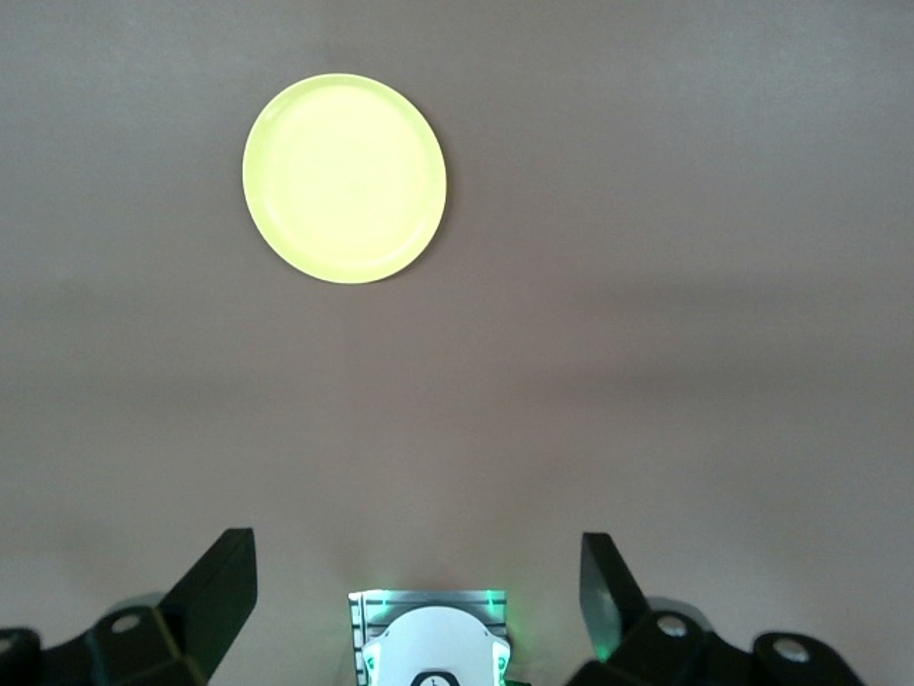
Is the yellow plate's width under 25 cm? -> yes
